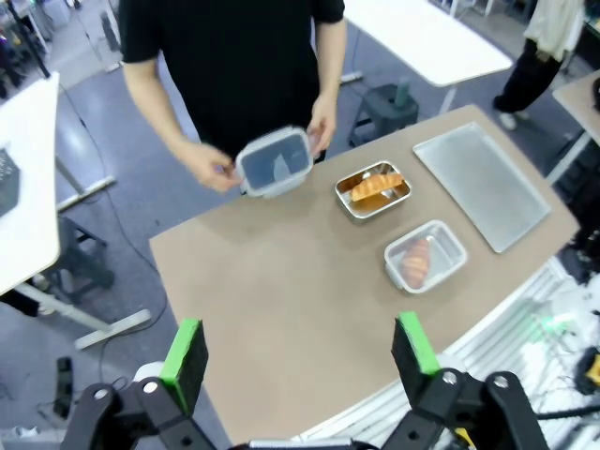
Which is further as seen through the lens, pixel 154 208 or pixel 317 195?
pixel 154 208

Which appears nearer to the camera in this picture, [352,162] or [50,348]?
[352,162]

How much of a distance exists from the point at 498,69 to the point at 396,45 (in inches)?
19.43

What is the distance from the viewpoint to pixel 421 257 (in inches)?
30.68

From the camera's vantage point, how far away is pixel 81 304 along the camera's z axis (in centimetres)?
163.8

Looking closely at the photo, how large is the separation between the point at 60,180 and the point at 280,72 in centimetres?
215.6

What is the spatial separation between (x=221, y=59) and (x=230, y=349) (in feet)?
2.091

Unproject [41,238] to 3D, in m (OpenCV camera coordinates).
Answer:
(-0.817, 0.027, 0.858)

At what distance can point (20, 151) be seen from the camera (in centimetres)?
104.6

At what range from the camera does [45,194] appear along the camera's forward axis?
36.94 inches

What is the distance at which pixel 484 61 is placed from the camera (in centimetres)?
125.8

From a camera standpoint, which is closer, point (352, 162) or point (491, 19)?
point (352, 162)

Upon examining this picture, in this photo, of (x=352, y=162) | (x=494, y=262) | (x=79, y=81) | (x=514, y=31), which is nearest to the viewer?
(x=494, y=262)

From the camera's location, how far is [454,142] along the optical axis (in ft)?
3.295

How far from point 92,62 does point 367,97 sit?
2966 mm

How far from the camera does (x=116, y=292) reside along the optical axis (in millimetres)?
1672

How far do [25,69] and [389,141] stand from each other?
467.2 cm

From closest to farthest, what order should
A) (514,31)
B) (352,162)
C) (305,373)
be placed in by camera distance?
(305,373) → (352,162) → (514,31)

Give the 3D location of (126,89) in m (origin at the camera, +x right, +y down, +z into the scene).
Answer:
(-1.499, -1.212, 2.499)

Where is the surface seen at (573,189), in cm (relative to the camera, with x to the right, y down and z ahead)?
(202.3, -29.7, 192.5)

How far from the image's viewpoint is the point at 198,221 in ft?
2.860

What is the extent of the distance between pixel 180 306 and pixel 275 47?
0.637 metres

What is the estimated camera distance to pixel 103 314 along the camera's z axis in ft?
5.288
